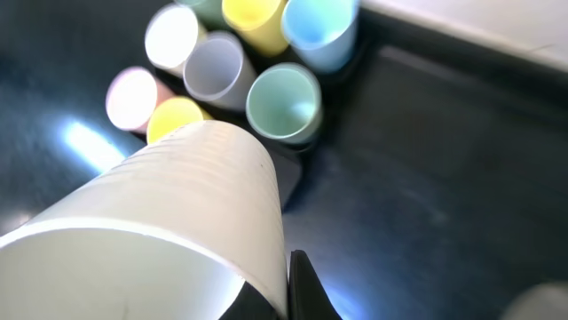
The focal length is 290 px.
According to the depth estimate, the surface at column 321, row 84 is 34.8 cm from the camera.
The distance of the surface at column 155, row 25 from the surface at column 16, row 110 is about 40.3 cm.
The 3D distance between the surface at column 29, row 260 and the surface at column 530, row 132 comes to 39.0 cm.
